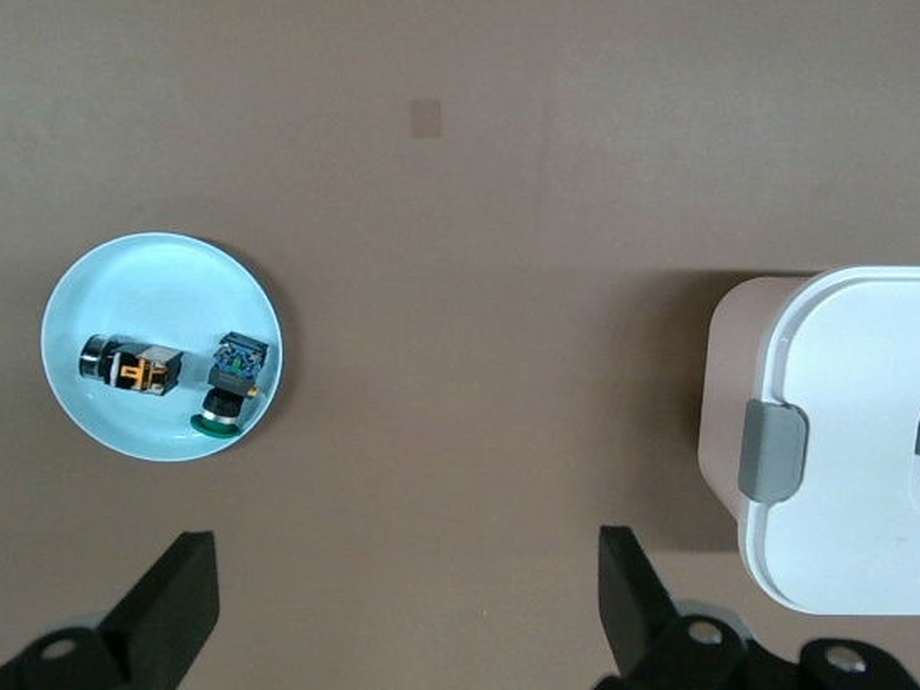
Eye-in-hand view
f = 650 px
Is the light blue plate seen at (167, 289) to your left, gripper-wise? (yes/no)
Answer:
Yes.
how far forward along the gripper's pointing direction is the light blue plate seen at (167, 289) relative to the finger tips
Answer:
~35.5 cm.
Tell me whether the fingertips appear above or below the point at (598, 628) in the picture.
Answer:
Above.
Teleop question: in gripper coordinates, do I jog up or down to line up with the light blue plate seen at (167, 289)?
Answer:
Up.
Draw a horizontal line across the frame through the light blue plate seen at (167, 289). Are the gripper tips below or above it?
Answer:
Below.
